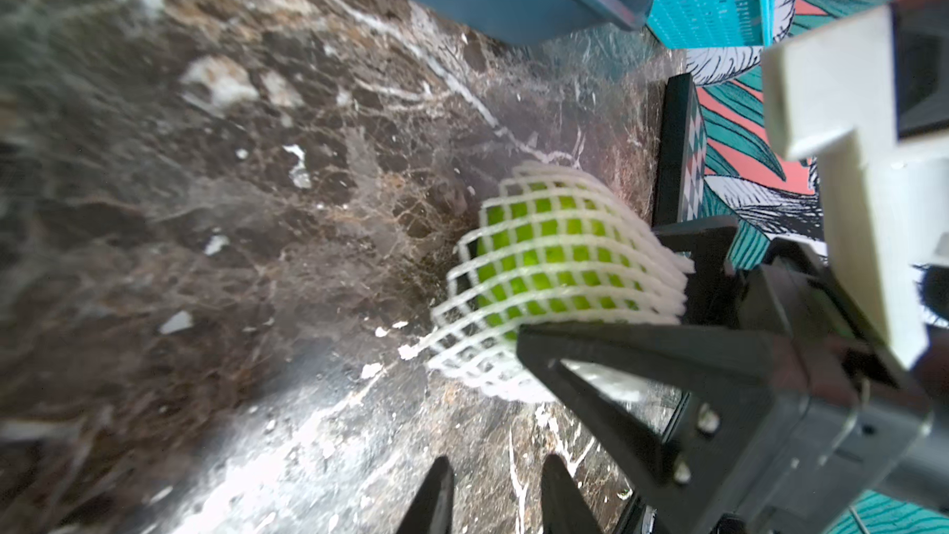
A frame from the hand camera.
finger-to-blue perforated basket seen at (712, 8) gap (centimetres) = 39
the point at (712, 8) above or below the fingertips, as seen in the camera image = above
